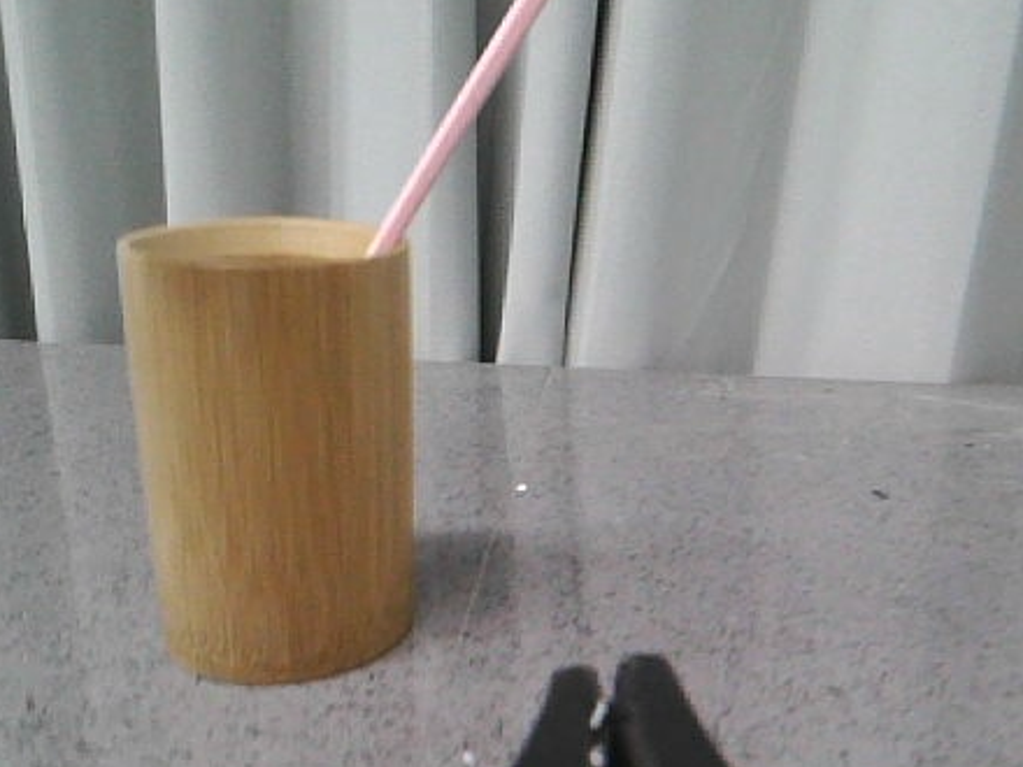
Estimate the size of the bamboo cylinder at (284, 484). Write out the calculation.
Actual size: about 14.9 cm
Edge pixels: (259, 219), (303, 680)
Apparent size = sqrt((303 - 259)^2 + (680 - 219)^2) = 463 px
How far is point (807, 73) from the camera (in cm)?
67.2
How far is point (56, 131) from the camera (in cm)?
67.9
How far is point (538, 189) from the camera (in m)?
0.67
